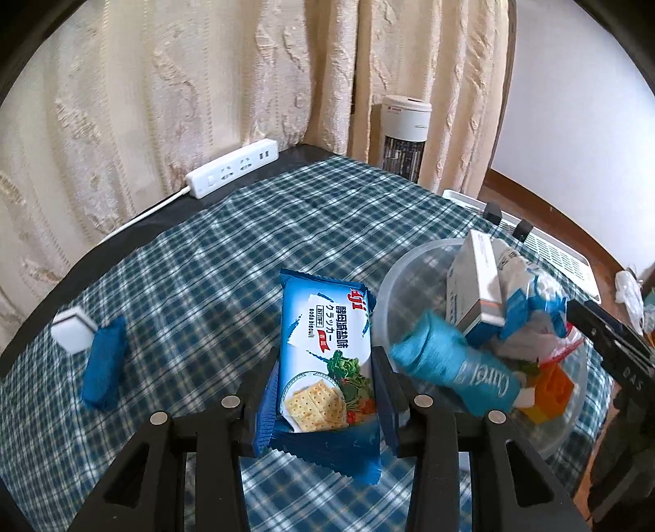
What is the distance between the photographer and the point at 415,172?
0.61 meters

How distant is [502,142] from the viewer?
64.86 inches

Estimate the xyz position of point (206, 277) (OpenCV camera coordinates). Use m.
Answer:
(-0.135, -0.011, 0.255)

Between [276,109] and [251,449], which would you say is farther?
[276,109]

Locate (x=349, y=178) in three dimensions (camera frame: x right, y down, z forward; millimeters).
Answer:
(34, -179, 388)

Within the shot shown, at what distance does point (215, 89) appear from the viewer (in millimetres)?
288

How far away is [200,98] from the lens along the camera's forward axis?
28.3 centimetres

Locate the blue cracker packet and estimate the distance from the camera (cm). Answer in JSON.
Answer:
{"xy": [324, 368], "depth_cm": 10.6}

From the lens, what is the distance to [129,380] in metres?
0.17

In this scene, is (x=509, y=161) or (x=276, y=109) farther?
(x=509, y=161)

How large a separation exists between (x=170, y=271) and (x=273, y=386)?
0.25 meters

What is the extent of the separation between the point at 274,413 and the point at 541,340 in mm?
203

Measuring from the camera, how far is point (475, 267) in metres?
0.17

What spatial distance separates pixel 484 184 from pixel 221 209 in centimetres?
258.8

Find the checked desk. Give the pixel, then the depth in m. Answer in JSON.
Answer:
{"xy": [184, 254], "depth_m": 0.280}

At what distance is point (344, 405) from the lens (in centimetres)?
9.9

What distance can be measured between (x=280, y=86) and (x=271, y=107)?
0.153ft

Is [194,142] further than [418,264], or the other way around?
[194,142]

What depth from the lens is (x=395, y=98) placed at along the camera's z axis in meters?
0.45
